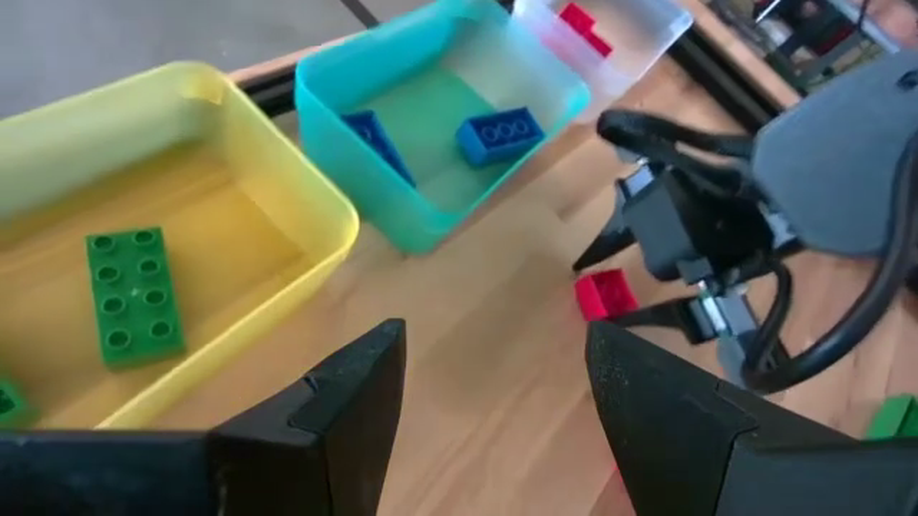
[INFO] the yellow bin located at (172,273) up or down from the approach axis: down
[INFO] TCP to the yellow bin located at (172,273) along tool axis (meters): 0.13
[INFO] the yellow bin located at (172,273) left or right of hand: left
